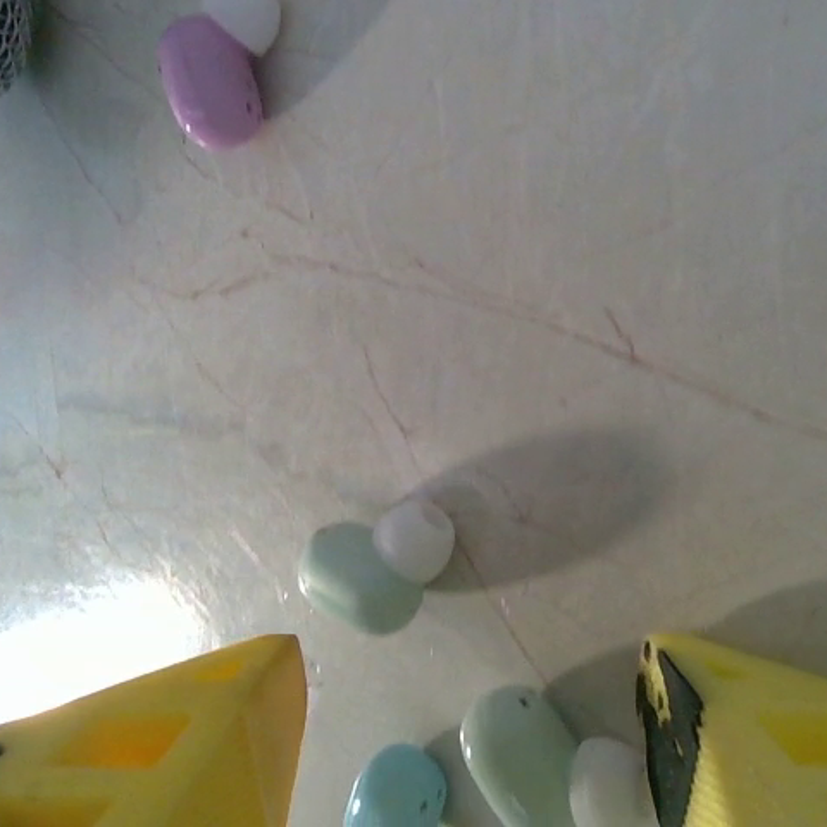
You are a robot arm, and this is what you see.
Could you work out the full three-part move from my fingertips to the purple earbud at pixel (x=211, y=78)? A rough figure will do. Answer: 0.04 m left, 0.07 m up and 0.05 m forward.
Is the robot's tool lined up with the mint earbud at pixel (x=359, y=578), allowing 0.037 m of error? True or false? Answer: True.
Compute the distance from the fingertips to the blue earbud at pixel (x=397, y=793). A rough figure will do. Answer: I'd put it at 0.03 m.
